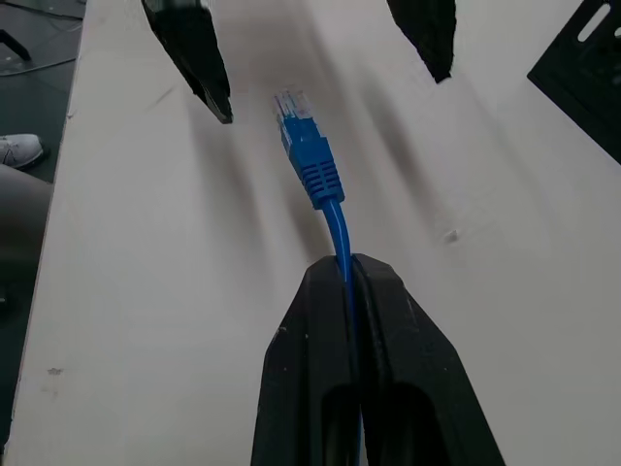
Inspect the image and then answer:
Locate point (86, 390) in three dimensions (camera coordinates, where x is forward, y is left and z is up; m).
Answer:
(0.129, 0.074, -0.054)

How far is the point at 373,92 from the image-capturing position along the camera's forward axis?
0.215 m

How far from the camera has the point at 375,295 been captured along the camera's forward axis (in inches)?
2.92

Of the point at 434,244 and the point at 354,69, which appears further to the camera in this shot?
the point at 354,69

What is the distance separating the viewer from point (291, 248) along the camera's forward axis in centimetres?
16.3

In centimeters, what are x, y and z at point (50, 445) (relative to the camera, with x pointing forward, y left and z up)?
(12.0, 8.1, -6.8)

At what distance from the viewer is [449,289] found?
0.162 m

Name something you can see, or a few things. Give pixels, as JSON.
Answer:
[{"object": "blue ethernet cable", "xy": [335, 227]}]

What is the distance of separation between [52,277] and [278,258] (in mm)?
87

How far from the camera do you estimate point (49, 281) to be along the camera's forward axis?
14.5 centimetres

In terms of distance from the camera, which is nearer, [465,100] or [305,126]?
[305,126]

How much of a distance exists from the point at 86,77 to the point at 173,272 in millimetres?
122

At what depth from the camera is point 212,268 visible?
15.4cm

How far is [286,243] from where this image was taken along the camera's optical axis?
0.164 m

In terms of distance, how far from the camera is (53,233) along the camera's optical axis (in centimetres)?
15.4

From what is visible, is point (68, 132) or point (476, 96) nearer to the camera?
point (68, 132)

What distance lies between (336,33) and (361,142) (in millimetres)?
88

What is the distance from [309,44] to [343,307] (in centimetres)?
20.0
